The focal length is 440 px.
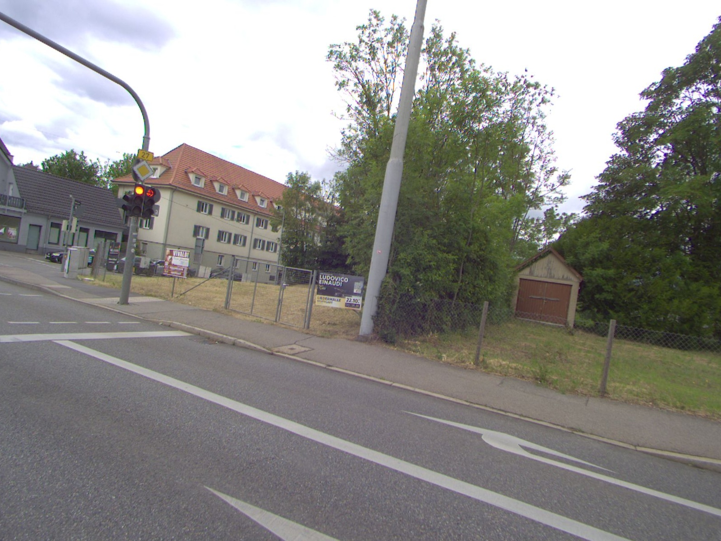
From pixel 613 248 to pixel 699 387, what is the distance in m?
12.8

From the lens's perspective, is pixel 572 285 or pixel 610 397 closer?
pixel 610 397

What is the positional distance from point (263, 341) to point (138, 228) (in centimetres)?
4818

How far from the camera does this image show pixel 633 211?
22.2 m

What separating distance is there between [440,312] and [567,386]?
4855mm

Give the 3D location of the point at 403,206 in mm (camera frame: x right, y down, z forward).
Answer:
(1233, -1785, 13081)

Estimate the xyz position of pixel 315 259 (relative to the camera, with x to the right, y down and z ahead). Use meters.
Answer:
(-4.93, -1.20, 48.46)

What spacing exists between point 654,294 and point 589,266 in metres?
2.87

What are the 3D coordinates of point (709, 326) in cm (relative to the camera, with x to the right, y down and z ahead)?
(1646, 257, 2170)

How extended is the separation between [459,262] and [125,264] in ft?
38.7

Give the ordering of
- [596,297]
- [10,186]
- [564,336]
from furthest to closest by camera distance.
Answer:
[10,186]
[596,297]
[564,336]

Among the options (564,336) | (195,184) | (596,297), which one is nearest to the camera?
(564,336)

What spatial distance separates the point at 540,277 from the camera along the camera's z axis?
2315cm

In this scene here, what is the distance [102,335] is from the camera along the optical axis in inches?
304

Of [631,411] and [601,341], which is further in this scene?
[601,341]

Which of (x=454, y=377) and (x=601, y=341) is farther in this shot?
(x=601, y=341)

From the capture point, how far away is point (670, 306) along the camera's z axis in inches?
795

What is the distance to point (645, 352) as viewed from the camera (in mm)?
16359

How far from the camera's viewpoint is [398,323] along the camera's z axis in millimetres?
11110

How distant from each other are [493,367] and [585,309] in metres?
21.5

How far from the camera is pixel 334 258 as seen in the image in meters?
46.9

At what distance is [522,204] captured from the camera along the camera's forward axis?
763 inches

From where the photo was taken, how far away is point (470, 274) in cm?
1402
